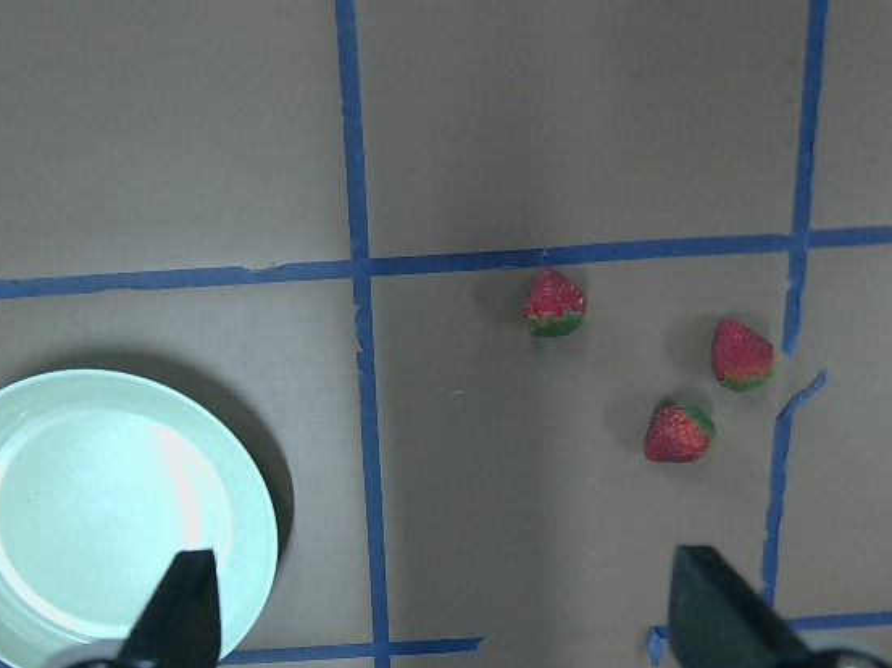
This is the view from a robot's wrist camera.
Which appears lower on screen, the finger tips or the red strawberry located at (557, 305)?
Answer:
the finger tips
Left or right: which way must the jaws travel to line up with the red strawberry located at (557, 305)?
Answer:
right
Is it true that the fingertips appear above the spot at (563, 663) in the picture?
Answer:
yes
